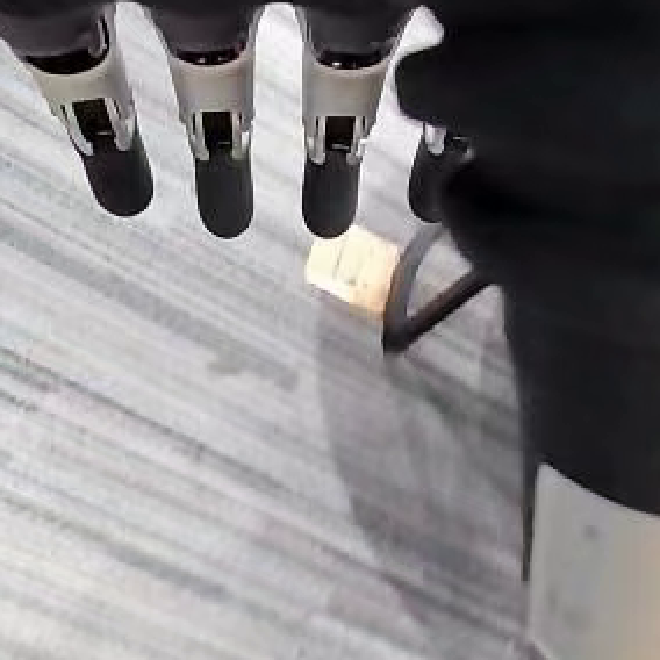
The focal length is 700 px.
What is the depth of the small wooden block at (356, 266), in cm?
77.8
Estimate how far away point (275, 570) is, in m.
0.61
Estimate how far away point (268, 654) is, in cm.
58.1
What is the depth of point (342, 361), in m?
0.71
